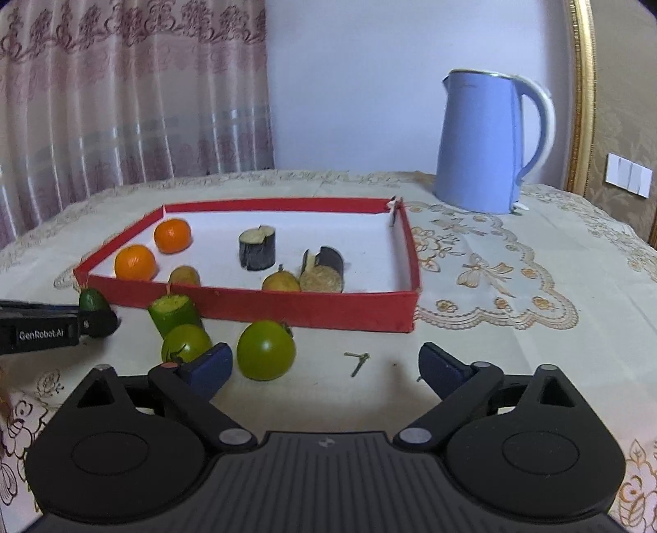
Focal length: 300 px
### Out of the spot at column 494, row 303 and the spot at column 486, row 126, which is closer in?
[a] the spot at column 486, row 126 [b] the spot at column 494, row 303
b

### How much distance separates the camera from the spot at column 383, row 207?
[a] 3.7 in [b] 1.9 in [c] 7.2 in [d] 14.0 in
d

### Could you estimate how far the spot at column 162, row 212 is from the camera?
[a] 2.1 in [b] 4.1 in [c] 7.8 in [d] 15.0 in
d

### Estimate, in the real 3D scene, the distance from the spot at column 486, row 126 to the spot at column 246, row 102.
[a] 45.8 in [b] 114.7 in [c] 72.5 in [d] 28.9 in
a

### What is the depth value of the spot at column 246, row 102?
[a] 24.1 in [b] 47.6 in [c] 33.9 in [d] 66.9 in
b

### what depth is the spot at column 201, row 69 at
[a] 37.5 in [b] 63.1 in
a

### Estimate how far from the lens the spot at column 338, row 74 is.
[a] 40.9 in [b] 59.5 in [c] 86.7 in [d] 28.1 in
a

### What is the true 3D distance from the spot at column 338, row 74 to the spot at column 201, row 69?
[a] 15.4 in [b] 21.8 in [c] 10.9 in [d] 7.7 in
b

